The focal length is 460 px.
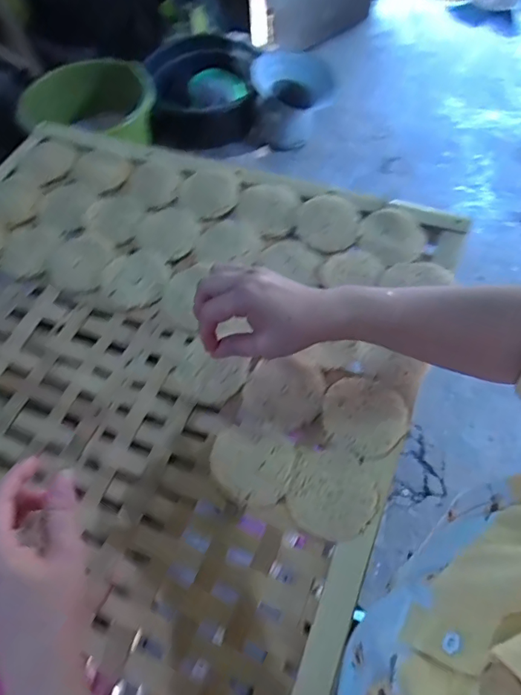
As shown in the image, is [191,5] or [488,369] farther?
[191,5]

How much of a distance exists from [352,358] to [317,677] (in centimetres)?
27.6

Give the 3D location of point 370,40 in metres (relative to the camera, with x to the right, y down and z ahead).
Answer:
(0.531, -1.481, 2.227)

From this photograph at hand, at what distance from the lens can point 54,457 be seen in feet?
1.467

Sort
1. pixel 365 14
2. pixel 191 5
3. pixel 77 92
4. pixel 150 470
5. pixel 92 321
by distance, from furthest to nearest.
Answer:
pixel 365 14, pixel 191 5, pixel 77 92, pixel 92 321, pixel 150 470

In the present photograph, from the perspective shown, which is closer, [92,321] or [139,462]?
[139,462]

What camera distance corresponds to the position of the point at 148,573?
15.63 inches

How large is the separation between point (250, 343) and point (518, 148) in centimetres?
194.1

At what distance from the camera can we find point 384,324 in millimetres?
383

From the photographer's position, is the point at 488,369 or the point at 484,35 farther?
the point at 484,35

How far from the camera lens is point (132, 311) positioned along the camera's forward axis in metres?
0.522

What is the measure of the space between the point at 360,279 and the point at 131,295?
26.0 cm

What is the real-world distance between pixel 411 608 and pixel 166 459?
0.808 feet

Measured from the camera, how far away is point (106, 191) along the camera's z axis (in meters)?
0.590

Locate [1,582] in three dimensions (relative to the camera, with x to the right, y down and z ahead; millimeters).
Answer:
(-149, 136, 266)

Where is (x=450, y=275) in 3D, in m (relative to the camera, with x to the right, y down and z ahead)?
(0.206, -0.078, 0.502)

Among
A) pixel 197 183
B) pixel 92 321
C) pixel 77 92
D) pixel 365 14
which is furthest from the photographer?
pixel 365 14

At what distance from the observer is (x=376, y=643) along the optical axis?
311 millimetres

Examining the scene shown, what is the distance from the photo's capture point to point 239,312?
37.2cm

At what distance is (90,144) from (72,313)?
0.289m

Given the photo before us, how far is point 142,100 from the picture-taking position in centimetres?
178.7

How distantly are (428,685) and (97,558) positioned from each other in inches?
10.91

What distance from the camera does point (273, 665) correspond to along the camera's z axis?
1.196 ft
